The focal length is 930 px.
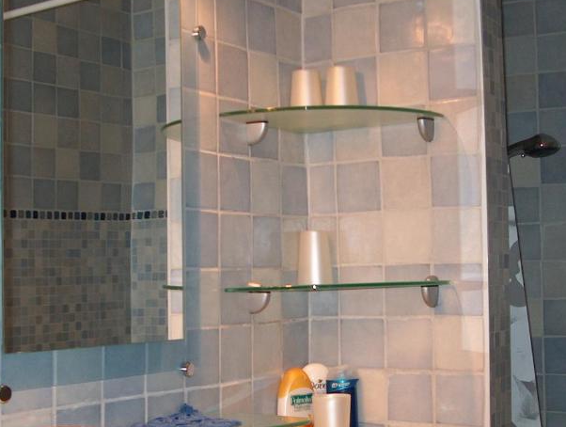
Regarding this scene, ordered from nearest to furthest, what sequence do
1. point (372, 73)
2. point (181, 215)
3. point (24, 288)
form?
point (24, 288)
point (181, 215)
point (372, 73)

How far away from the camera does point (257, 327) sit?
177 cm

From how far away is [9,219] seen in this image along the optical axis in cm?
128

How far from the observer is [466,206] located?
176 centimetres

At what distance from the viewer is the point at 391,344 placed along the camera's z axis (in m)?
1.82

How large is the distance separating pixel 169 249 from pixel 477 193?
60 cm

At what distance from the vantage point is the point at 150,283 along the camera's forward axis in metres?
1.50

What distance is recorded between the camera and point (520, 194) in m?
2.00

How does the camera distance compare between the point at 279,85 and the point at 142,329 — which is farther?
the point at 279,85

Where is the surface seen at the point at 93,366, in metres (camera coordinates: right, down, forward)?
(-0.29, 0.23, 1.41)

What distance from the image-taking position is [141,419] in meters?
1.49

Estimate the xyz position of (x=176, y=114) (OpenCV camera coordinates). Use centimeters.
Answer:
(-18, -17, 159)

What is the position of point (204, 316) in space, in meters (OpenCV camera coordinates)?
(-0.14, 0.18, 1.64)

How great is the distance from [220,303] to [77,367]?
366 mm

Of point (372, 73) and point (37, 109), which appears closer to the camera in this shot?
point (37, 109)

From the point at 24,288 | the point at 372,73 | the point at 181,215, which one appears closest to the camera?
the point at 24,288

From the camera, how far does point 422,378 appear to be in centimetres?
178

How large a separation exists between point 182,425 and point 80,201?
0.39m

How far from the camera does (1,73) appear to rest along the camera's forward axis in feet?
4.22

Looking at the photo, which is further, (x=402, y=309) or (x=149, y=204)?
(x=402, y=309)

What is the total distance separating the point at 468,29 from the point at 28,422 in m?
1.07

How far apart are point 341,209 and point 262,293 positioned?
0.86 feet

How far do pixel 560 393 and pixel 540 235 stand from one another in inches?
13.5
